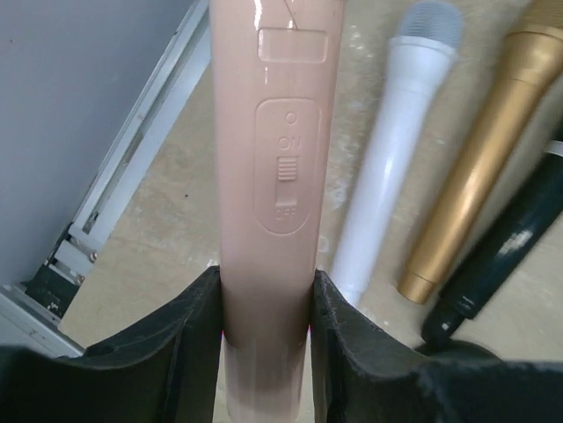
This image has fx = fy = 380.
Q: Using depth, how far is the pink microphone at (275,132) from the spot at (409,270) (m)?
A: 0.226
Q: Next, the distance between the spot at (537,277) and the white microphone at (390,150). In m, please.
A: 0.158
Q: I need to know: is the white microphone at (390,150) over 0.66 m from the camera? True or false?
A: False.
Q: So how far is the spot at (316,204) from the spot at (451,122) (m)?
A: 0.233
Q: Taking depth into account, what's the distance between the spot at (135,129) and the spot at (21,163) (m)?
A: 0.097
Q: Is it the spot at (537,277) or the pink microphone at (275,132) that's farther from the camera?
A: spot at (537,277)
